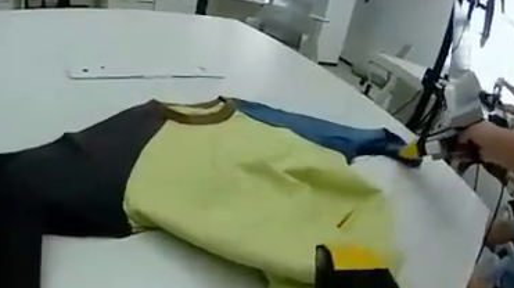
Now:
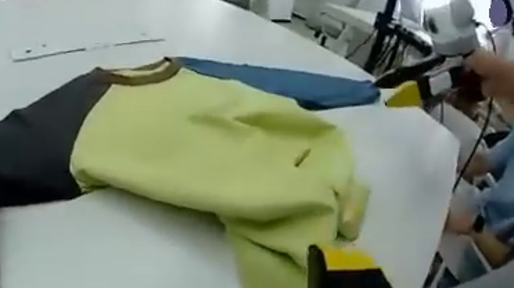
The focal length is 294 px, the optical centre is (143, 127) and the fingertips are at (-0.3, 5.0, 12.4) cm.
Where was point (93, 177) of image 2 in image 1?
[145, 217]
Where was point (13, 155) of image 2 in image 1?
[66, 182]
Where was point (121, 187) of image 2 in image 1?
[171, 231]
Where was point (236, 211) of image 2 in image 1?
[281, 269]
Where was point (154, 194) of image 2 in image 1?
[203, 243]
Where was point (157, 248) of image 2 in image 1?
out of view
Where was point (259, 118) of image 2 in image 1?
[308, 173]
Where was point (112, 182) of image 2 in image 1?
[164, 224]
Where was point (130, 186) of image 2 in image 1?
[181, 231]
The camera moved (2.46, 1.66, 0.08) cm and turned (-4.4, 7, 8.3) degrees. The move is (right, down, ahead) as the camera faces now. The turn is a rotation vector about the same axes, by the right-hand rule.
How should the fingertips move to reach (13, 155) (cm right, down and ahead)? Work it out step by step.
Match in image 1: (66, 182)
Lens distortion: too large to triangulate
Depth ≈ 24.7 cm
Right of the camera ≈ -11.8 cm
Down from the camera ≈ 2.6 cm
Offset = (right, down, depth) - fingertips = (-11.8, 2.6, 24.7) - (-0.3, 5.0, 12.4) = (-11.5, -2.4, 12.3) cm
Between the fingers? no
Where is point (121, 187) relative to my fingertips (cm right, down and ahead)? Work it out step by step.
Match in image 1: (171, 231)
Lens distortion: too large to triangulate
Depth ≈ 23.5 cm
Right of the camera = (x - centre x) · depth / focal length = (121 - 143) · 23.5 / 294 = -1.8 cm
Down from the camera = (y - centre y) · depth / focal length = (187 - 127) · 23.5 / 294 = 4.8 cm
Offset = (right, down, depth) - fingertips = (-1.8, 4.8, 23.5) - (-0.3, 5.0, 12.4) = (-1.5, -0.2, 11.1) cm
Between the fingers? no
